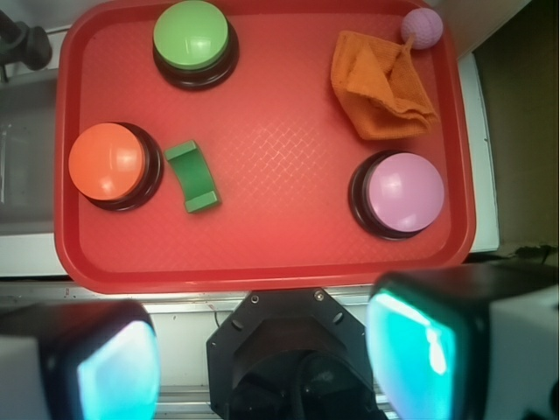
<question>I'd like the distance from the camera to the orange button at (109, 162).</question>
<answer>246 millimetres</answer>
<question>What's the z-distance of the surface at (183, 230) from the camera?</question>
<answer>277 millimetres</answer>
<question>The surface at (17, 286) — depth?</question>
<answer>279 millimetres</answer>
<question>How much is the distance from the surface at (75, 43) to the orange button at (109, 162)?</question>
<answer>145 millimetres</answer>
